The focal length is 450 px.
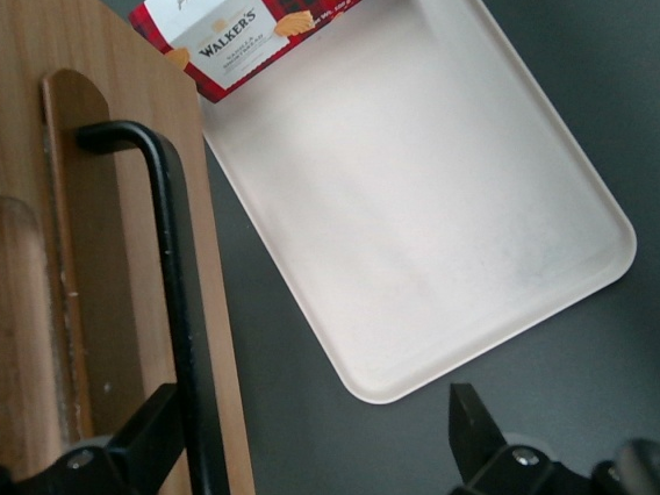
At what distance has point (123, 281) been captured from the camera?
16.6cm

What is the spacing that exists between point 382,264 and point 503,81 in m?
0.186

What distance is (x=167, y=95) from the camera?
0.749 feet

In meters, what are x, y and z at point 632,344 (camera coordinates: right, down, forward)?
(0.244, 0.078, 0.353)

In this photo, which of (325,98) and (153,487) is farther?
(325,98)

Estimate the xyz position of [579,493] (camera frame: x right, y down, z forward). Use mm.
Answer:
(52, 51, 92)

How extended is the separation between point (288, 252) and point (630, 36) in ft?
1.107

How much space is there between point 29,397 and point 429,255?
30.7cm

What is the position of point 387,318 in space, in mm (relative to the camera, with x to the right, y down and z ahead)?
(50, 62, 392)

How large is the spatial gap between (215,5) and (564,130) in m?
0.286

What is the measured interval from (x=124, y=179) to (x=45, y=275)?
0.181ft

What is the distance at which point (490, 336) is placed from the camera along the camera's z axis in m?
0.374

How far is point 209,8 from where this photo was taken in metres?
0.315

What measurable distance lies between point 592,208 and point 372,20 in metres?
0.248

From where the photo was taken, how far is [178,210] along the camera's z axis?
0.483 feet

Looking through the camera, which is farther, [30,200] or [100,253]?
[100,253]

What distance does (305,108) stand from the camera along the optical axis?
0.405 metres

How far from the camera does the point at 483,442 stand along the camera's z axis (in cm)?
10.6

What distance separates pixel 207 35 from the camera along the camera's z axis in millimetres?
334

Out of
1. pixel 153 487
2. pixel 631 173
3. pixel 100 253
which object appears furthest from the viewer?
pixel 631 173

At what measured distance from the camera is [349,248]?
39.8 centimetres

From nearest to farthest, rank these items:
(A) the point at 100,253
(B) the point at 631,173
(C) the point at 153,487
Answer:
(C) the point at 153,487, (A) the point at 100,253, (B) the point at 631,173

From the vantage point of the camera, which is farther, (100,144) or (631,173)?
(631,173)
